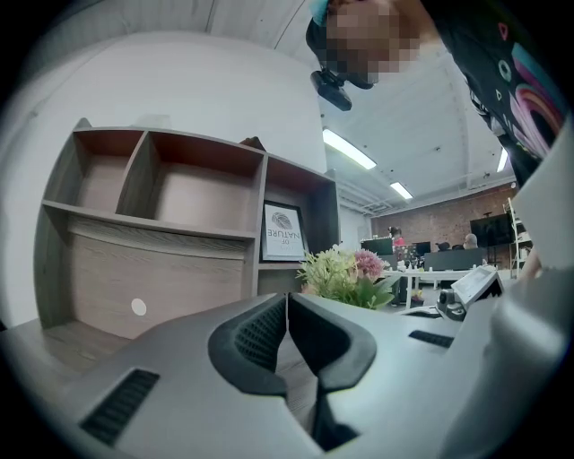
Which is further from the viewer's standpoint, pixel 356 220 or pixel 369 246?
pixel 356 220

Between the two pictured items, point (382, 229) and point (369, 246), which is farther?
point (382, 229)

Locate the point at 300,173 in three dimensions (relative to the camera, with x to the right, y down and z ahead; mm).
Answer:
(42, -179, 406)

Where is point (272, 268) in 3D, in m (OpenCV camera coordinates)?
(-0.033, 0.087, 0.298)

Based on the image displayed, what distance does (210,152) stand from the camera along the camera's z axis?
30.7 centimetres

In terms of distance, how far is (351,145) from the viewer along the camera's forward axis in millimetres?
1719

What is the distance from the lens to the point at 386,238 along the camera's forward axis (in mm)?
2082

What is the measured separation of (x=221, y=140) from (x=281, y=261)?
0.35 meters

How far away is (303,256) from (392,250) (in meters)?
2.33

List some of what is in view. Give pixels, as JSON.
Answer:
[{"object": "flowers", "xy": [345, 274]}]

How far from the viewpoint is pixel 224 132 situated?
42.2cm

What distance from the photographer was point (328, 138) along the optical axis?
5.413 ft

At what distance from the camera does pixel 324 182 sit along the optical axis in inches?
17.71

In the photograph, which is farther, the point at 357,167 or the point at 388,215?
the point at 388,215

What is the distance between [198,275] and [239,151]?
34.7 centimetres

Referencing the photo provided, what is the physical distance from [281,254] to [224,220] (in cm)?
19.4

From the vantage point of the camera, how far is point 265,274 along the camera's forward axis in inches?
16.45

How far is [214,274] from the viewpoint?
340 millimetres
